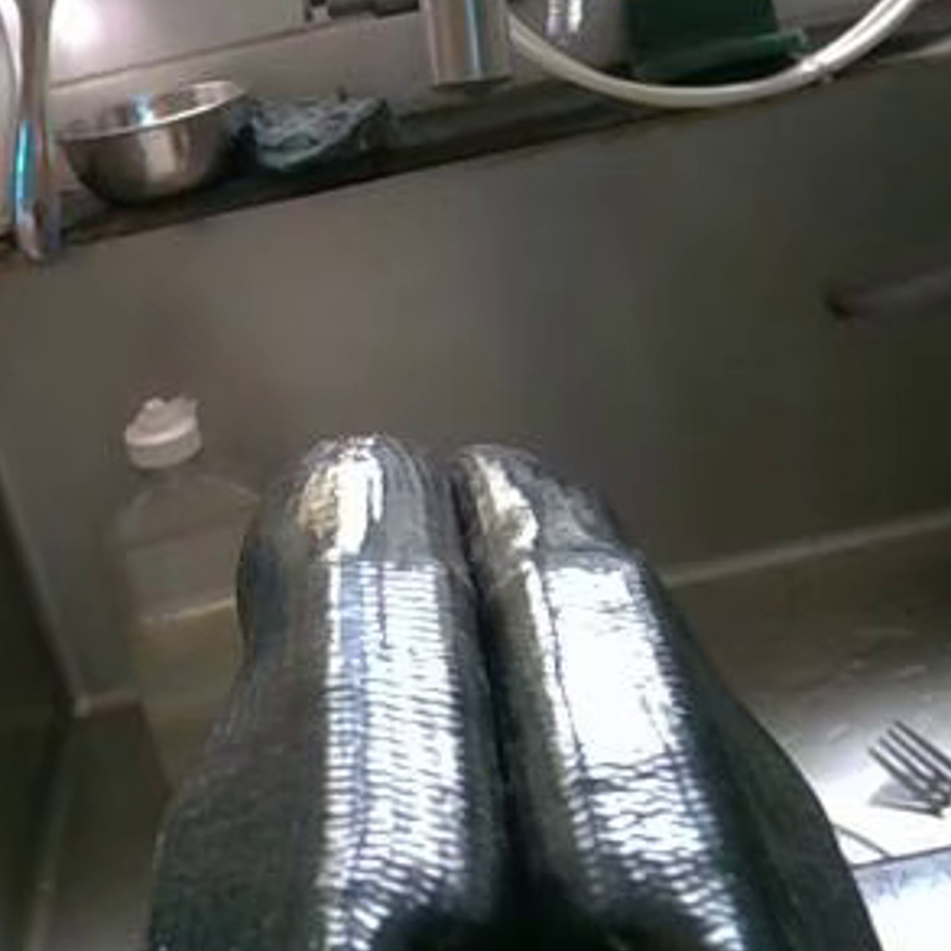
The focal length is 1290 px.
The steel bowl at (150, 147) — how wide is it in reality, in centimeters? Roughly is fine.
Around 7 cm

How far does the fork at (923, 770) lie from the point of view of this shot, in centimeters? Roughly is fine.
Around 49 cm

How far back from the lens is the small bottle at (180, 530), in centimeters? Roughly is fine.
Around 51 cm

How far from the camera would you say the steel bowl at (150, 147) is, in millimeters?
Around 525 mm

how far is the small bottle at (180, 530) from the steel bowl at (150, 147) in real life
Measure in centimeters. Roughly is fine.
Around 16 cm

